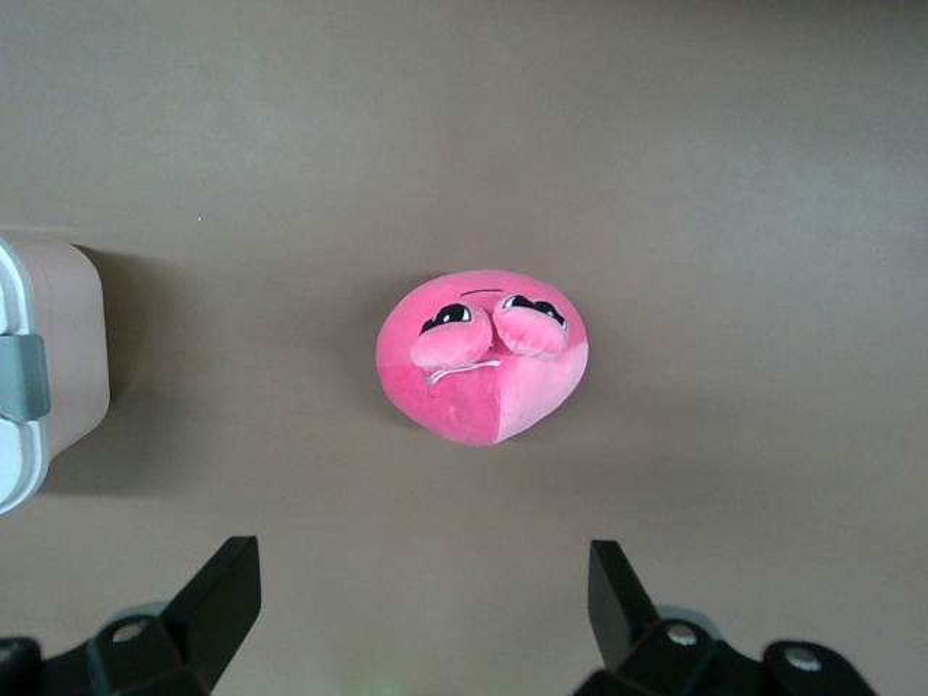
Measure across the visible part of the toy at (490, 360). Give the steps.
Physical span ~ 15.3 cm
Edges: (418, 288), (545, 415)
Span in pixels = sqrt((545 - 418)**2 + (415 - 288)**2) = 180 px
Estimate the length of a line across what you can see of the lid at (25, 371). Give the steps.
Physical span ~ 18.1 cm
Edges: (25, 268), (25, 499)
Span in pixels = 499 - 268 = 231 px
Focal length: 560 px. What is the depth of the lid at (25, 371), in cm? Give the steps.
Depth = focal length * physical span / span in pixels = 560 * 18.1 / 231 = 43.9 cm
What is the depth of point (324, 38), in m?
0.513
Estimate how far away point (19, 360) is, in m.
0.406
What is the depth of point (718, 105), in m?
0.533
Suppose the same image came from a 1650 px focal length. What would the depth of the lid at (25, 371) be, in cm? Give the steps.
Depth = focal length * physical span / span in pixels = 1650 * 18.1 / 231 = 129.3 cm
